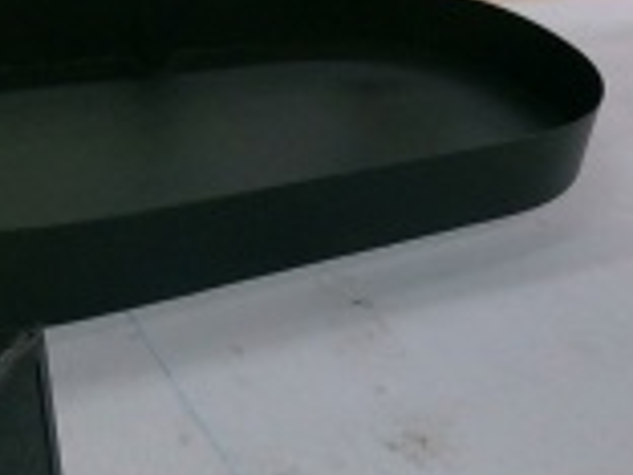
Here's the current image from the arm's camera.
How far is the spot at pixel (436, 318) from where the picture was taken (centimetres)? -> 26 cm.
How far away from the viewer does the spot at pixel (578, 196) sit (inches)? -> 13 in.
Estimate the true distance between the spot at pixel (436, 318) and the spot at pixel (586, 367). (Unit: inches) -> 2 in.
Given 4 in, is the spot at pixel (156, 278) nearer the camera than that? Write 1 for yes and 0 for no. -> 0
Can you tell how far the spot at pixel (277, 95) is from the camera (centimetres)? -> 38 cm.
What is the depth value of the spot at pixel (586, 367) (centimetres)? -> 25 cm.
